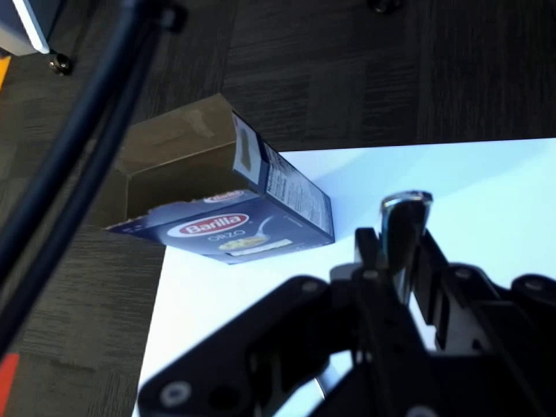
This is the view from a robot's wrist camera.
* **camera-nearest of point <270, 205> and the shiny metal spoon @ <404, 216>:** shiny metal spoon @ <404, 216>
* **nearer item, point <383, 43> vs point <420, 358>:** point <420, 358>
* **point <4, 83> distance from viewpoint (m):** 1.890
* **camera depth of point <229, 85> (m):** 1.316
